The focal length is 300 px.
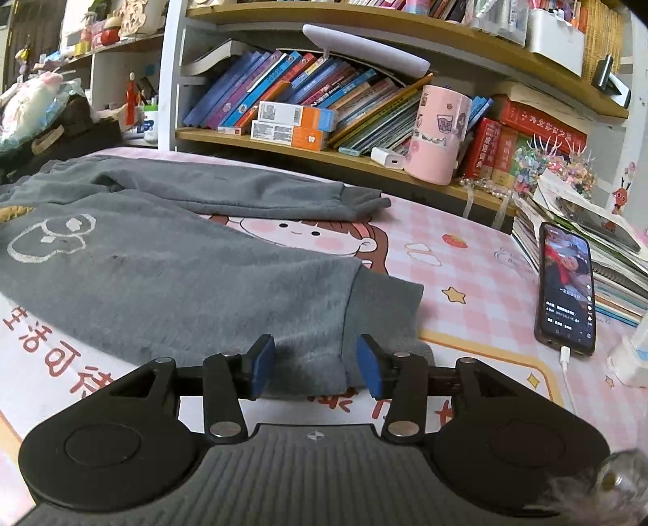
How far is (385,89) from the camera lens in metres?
0.489

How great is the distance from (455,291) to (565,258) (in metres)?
0.144

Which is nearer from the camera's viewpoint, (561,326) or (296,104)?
(561,326)

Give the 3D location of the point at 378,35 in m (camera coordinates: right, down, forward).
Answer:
(0.129, -0.457, 0.452)

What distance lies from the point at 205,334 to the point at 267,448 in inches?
5.17

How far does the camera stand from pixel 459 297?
256 mm

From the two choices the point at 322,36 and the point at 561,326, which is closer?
the point at 561,326

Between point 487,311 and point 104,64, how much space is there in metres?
1.116

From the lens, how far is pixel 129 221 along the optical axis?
270mm

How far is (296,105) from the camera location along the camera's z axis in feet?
1.599

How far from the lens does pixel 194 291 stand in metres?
0.199

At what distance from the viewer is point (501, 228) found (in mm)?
467

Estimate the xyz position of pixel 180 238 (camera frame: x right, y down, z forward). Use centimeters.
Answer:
(-12.1, -2.8, 25.9)

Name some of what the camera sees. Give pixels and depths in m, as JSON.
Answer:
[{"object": "grey trousers", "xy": [163, 280], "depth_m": 0.204}]

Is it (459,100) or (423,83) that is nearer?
(459,100)

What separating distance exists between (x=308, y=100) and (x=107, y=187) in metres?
0.401

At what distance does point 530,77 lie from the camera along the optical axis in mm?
379

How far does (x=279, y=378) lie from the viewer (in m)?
0.148
